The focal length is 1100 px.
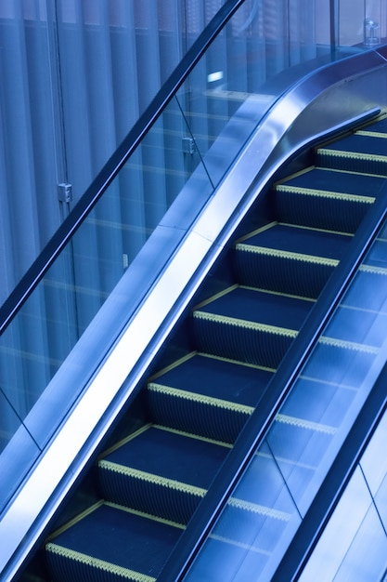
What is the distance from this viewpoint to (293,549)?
430 centimetres

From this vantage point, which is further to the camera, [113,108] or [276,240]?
[113,108]

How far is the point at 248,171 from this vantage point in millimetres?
6199

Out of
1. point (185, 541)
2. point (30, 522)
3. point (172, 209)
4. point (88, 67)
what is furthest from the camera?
point (88, 67)

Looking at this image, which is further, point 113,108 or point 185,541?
point 113,108

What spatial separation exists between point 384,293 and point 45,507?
1.84 meters

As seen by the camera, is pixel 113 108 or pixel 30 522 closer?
pixel 30 522

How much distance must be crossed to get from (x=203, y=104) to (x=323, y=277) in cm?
122

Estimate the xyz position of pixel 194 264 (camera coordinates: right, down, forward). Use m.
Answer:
(0.00, -0.14, 5.84)

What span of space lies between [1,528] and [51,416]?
601 millimetres

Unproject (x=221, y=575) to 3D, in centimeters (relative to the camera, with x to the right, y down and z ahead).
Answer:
(11, 111, 428)

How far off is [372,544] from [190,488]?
0.96 m

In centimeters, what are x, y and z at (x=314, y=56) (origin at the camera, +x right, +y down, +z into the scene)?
(82, -158, 745)

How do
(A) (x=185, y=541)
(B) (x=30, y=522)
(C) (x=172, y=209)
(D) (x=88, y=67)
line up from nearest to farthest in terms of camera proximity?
1. (A) (x=185, y=541)
2. (B) (x=30, y=522)
3. (C) (x=172, y=209)
4. (D) (x=88, y=67)

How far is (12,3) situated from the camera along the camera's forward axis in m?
6.96

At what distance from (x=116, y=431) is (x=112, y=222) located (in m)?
1.07

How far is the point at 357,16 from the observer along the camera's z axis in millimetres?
7648

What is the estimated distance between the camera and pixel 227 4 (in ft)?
21.1

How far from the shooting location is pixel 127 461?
529 cm

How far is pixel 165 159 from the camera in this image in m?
5.94

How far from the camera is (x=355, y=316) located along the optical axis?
4789 millimetres

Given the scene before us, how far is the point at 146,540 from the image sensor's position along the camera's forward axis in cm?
500

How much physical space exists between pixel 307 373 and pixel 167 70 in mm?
4150
